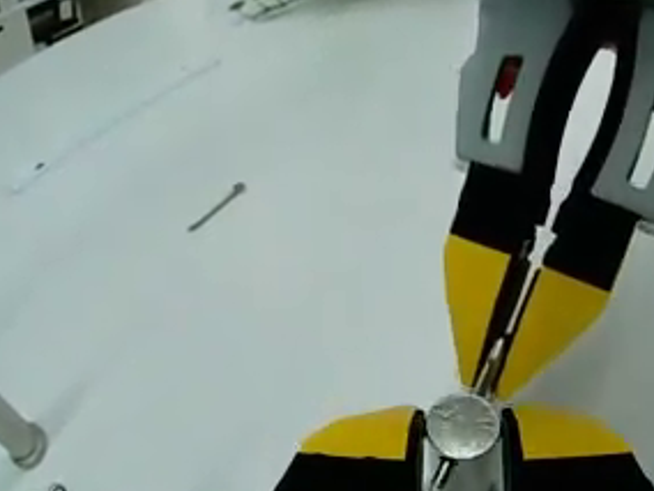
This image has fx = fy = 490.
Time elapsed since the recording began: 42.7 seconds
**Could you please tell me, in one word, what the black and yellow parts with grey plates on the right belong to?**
Gripper

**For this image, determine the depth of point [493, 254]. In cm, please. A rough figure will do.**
13

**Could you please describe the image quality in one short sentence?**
The picture is bright but somewhat soft and low in resolution.

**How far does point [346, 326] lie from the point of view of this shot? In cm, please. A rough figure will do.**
23

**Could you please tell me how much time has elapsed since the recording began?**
42.7 seconds

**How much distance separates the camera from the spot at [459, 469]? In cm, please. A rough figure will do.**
12

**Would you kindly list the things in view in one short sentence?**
A white surface holds a thin metal pin-like piece, with black and yellow jaws around a round silver part and a grey cylindrical post at the lower left.

